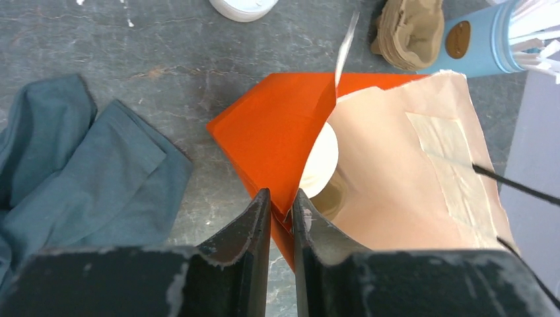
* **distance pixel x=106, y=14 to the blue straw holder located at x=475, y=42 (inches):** 19.6
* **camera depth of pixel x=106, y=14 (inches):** 12.1
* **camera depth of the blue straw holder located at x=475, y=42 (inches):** 16.8
